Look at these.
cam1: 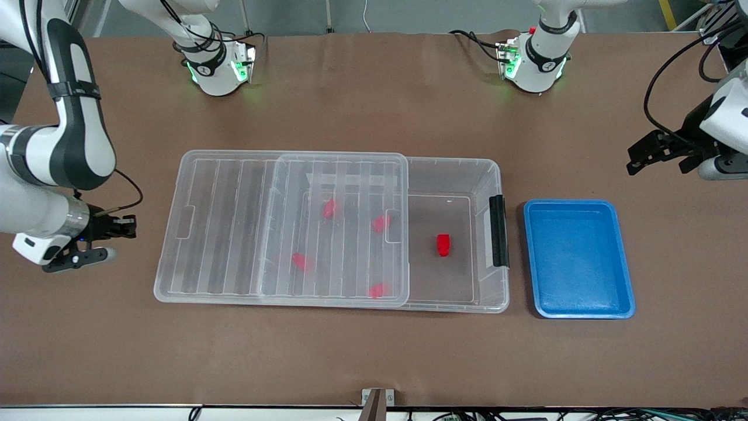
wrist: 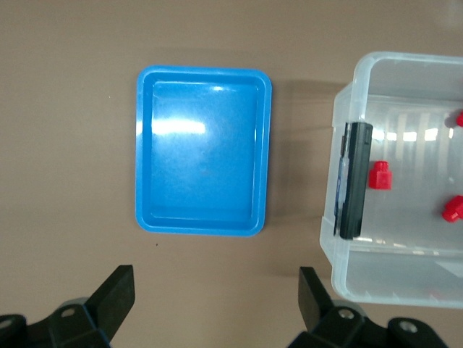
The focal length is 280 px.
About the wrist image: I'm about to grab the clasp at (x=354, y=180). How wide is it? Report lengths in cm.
4.3 cm
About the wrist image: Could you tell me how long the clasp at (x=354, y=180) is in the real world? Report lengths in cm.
17.7 cm
